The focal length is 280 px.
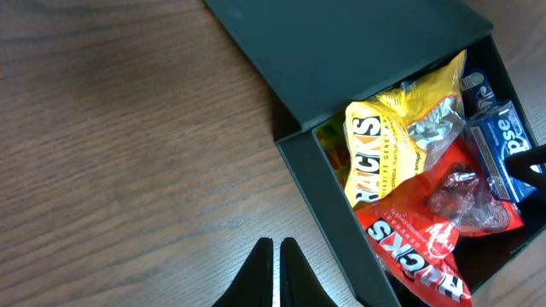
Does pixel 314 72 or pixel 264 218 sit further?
pixel 264 218

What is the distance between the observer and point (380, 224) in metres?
0.227

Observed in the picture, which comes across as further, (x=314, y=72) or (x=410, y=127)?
(x=410, y=127)

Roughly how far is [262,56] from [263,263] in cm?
17.0

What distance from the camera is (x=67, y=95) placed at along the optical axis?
0.221m

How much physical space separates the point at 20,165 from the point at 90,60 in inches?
3.81

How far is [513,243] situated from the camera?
23.9 centimetres

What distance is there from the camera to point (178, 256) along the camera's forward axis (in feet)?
0.779

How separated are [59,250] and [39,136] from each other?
90mm

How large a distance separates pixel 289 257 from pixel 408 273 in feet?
0.613

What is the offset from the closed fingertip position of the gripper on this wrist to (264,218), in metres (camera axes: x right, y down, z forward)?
(-0.009, 0.026, 0.163)

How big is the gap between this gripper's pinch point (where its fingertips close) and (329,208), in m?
0.136

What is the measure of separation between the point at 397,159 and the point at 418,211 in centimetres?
5.5

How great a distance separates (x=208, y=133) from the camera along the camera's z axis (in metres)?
0.249

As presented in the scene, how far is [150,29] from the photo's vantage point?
240 millimetres

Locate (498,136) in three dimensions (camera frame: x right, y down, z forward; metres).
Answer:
(0.179, -0.015, 0.219)

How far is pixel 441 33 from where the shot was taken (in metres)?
0.233

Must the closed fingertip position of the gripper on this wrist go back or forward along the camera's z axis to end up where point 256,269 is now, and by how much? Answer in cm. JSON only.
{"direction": "back", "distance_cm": 2.5}

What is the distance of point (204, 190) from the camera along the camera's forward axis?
0.245 metres

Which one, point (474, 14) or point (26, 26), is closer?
point (26, 26)

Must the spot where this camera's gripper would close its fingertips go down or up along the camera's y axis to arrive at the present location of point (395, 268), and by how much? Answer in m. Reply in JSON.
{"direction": "down", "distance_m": 0.057}

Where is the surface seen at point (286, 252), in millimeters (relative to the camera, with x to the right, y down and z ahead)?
(3, 29, 80)

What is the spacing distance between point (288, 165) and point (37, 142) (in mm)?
205

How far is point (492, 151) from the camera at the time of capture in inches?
8.67

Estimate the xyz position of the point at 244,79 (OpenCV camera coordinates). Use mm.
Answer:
(-29, -70, 259)
